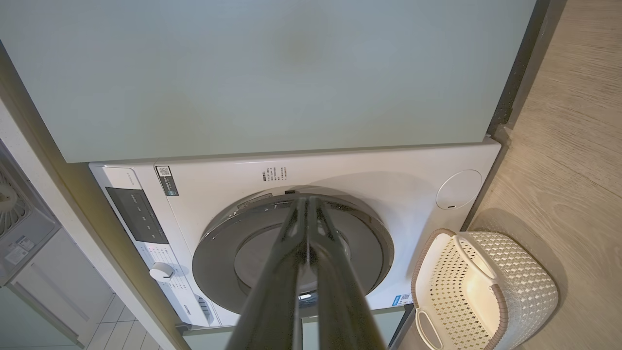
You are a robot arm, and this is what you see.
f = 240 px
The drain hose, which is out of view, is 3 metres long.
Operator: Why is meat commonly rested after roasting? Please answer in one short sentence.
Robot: Resting helps the meat retain its juices when it is carved.
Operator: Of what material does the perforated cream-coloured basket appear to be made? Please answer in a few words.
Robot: Moulded plastic
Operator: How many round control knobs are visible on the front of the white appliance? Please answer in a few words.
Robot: One knob
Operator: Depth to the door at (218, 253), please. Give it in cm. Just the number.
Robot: 53.7
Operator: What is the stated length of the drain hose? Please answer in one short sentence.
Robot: The drain hose is stated to be 3 metres long.
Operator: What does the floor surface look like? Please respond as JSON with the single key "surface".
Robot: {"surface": "light wood-look flooring"}
